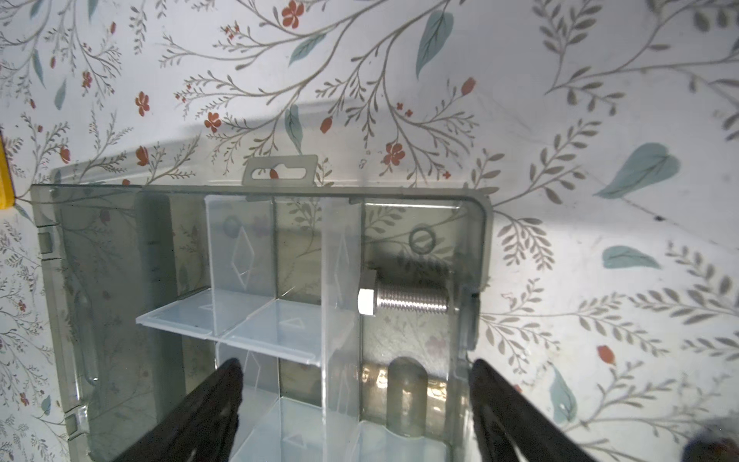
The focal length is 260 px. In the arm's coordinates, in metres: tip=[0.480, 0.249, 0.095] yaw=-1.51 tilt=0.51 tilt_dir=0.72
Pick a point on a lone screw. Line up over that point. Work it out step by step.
Lone screw: pixel (403, 299)
Where the gripper would land: (385, 312)
Error right in the picture ≈ 0.009 m
Error up in the picture ≈ 0.007 m
Picture right, in the arm's axes = (cos(yaw), sin(yaw)) = (cos(-1.51), sin(-1.51)) = (0.061, -0.998)
Picture up, in the arm's axes = (-sin(yaw), cos(yaw)) = (0.998, 0.061)
Move = error right × picture right + error up × picture up = 0.009 × (0.061, -0.998) + 0.007 × (0.998, 0.061) = (0.008, -0.009) m
New position = tip + move = (0.480, 0.249) + (0.008, -0.009) = (0.488, 0.240) m
Distance to move = √(0.008² + (-0.009)²) = 0.012 m
Already lined up (within 0.02 m)? 0.012 < 0.02, so yes
